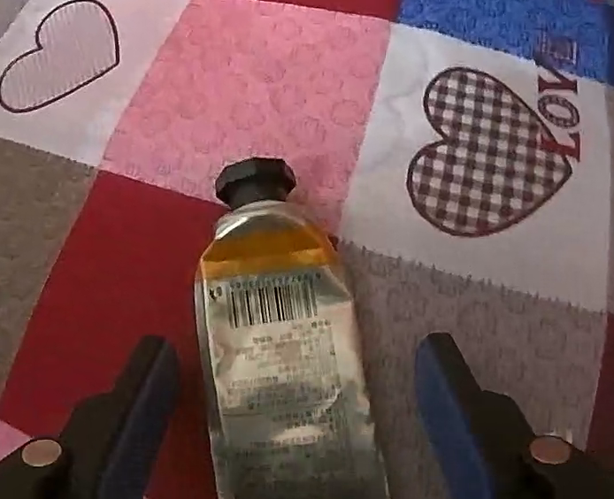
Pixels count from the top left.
- Which is farther from the spot the photo was taken from, the spot at pixel (276,152) or the tube at pixel (291,383)?
- The spot at pixel (276,152).
- Which is farther from the spot the photo was taken from, the quilt at pixel (264,56) or the spot at pixel (566,256)?
- The quilt at pixel (264,56).
- Which is farther from the spot the photo was taken from, the spot at pixel (600,408) or the spot at pixel (188,222)?
- The spot at pixel (188,222).
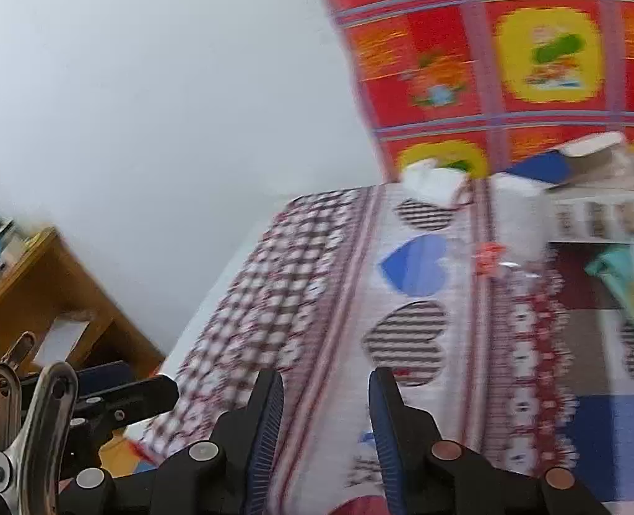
- Which is farther from the spot the photo was taken from, the small red wrapper at pixel (487,256) or the wooden desk at pixel (36,287)?
- The wooden desk.
- Which is farther from the spot the photo was taken from, the spot at pixel (591,315) or the white tissue wad at pixel (429,181)?
- The white tissue wad at pixel (429,181).
- Which is farther from the spot the photo was taken from, the spot at pixel (489,422) or the spot at pixel (41,426)?
- The spot at pixel (489,422).
